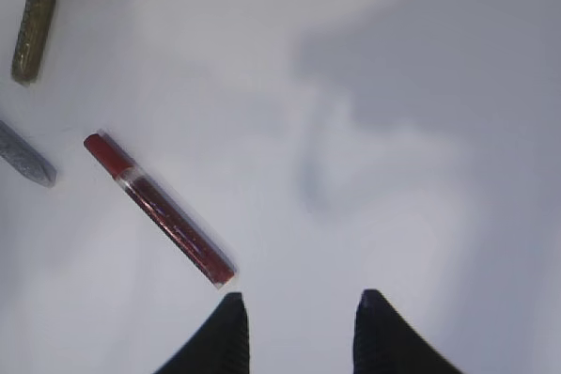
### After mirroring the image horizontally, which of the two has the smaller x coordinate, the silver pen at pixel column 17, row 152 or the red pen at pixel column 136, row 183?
the red pen

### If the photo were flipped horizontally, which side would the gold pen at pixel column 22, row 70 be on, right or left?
right

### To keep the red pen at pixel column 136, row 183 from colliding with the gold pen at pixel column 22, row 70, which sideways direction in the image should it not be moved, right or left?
left

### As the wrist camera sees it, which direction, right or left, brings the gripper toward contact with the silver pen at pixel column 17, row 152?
left

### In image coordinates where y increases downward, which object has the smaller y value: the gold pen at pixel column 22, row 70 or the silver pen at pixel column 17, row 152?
the gold pen

